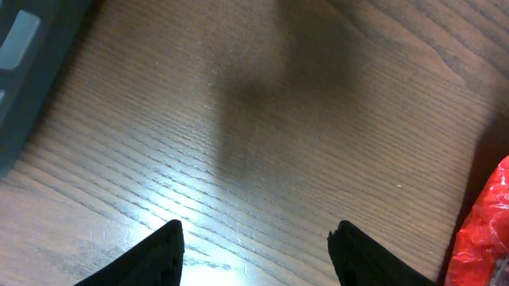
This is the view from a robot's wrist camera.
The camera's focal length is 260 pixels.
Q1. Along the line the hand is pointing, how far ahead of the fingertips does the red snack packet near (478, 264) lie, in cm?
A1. 4.9 cm in the pointing direction.

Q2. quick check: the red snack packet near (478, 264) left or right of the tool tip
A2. Hmm, right.

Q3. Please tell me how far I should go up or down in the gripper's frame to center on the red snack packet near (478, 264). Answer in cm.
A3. Move the gripper 7.8 cm down.

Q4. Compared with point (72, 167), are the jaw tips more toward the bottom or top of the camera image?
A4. The jaw tips are closer to the bottom edge than point (72, 167).

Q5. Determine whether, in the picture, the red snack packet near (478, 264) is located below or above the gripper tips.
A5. In the picture, the red snack packet near (478, 264) is below the gripper tips.

